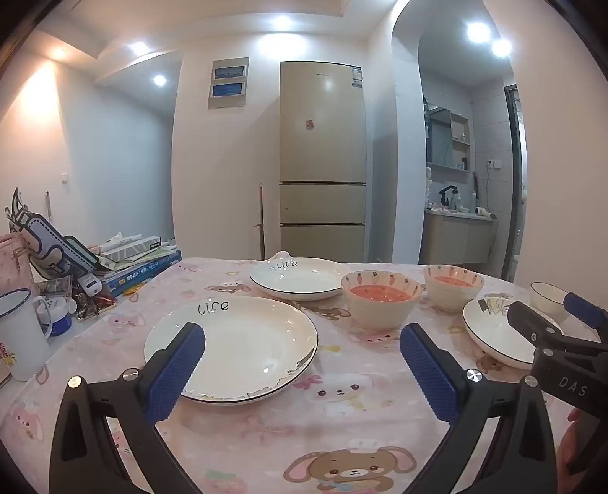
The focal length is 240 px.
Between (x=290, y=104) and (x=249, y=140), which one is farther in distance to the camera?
(x=249, y=140)

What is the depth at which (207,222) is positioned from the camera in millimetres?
1785

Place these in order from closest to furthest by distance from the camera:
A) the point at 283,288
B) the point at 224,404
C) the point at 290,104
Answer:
the point at 224,404
the point at 283,288
the point at 290,104

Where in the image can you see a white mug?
(18, 335)

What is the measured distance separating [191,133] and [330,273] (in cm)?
177.5

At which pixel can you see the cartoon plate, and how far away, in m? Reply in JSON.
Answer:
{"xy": [495, 335], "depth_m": 0.252}

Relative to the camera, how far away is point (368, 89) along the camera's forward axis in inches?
65.06

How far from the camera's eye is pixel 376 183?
1800 millimetres

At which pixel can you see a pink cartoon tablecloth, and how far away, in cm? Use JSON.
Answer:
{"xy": [342, 415], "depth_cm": 16.8}

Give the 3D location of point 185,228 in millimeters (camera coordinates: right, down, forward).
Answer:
(-989, -162, 1782)

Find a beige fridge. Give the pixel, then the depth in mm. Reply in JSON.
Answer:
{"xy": [322, 159], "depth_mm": 1298}

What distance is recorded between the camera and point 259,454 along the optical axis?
12.6cm

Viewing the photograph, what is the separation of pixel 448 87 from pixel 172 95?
355.5 centimetres

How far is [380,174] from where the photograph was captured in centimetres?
170.4

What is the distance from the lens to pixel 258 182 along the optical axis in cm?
174.7

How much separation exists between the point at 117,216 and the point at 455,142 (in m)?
3.923

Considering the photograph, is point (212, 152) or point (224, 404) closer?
point (224, 404)

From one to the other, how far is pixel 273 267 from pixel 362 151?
1.093 meters

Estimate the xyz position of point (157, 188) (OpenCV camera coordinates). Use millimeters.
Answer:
(-2387, -979, 3230)

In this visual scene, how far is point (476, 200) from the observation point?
187.0 cm

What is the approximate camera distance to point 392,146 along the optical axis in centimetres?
145.9
